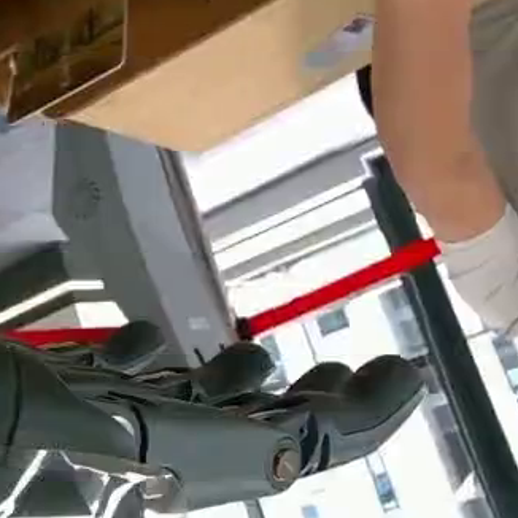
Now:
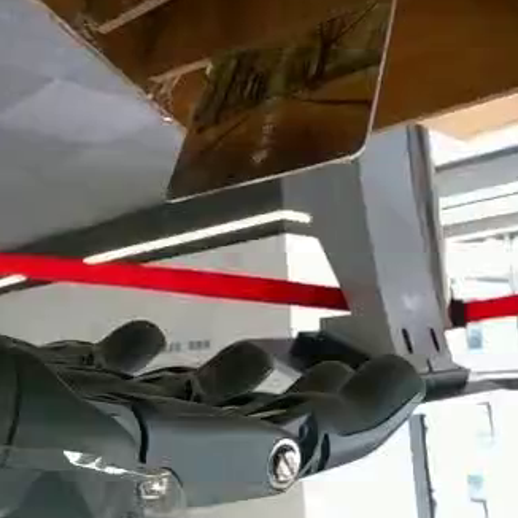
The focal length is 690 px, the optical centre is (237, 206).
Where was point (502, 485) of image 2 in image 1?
[331, 506]
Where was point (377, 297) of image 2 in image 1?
[167, 324]
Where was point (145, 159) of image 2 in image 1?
out of view
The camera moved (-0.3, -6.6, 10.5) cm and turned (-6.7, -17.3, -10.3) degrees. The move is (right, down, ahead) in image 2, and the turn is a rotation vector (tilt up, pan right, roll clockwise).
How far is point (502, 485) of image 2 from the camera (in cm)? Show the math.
In image 1: (331, 506)
Lens distortion: small
With the camera's turn undone = (331, 506) rotated by (6.7, 17.3, 10.3) degrees = (496, 465)
Disparity in y = 465 - 485 = -20 px
Pixels from centre = 465 - 206 = 259 px
Depth = (focal length · move down - pixels from centre · move ahead) / disparity = (690 · (-6.6) - 259 · 10.5) / (-20) = (-4554 - 2719.5) / (-20) = -7273.5 / (-20) = 363.7 cm
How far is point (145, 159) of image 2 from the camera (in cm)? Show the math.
In image 1: out of view, so can't triangulate
Depth by eye ≈ 312.9 cm
